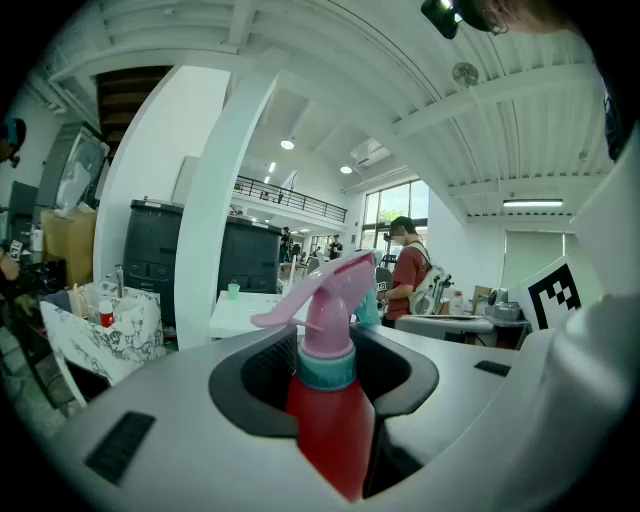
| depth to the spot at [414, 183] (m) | 4.97 |
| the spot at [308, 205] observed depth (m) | 6.75 |
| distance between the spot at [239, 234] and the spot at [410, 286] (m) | 1.30 |
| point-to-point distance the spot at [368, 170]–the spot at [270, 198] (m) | 4.52 |
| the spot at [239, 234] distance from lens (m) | 1.05 |
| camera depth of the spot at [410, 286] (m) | 0.97 |
